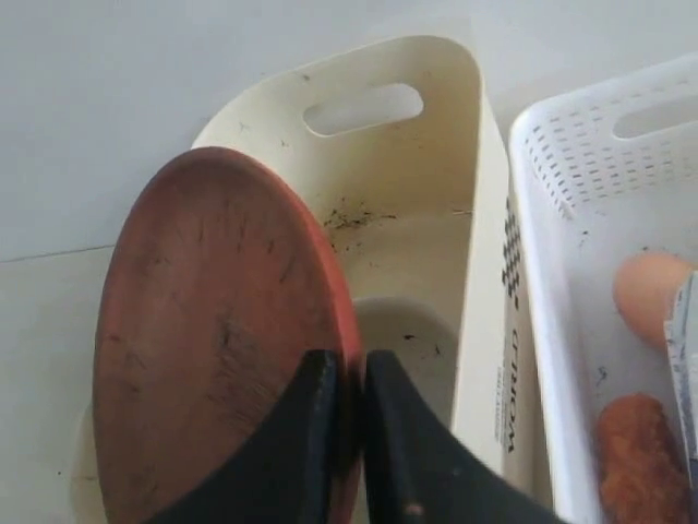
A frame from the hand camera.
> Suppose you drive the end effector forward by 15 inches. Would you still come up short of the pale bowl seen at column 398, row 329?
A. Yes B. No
B.
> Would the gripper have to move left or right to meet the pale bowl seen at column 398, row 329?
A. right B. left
A.
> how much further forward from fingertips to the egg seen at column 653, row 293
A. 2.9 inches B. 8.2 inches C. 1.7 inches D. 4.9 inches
D.
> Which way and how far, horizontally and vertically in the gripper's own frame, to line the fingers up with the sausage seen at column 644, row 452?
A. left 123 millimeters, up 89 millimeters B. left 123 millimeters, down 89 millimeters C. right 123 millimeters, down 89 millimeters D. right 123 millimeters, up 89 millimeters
C.
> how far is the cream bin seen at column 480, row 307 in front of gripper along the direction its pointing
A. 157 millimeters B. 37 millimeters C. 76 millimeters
C.
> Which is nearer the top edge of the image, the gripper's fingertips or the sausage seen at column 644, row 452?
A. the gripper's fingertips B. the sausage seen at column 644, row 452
A.
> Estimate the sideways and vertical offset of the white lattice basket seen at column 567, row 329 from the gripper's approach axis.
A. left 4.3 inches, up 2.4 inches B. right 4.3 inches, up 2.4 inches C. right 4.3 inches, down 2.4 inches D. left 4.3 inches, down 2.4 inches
C.
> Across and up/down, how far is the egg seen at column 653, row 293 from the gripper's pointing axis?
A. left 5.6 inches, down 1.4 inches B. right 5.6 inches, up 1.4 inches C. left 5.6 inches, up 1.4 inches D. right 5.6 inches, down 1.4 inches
D.
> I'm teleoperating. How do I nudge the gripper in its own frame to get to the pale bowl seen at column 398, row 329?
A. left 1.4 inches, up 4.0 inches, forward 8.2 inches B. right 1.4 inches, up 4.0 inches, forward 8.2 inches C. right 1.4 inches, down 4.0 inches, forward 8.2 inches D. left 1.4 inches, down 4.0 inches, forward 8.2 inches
C.
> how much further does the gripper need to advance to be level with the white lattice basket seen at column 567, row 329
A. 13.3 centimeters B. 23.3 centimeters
A.
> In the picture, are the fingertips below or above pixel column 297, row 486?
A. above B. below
A.
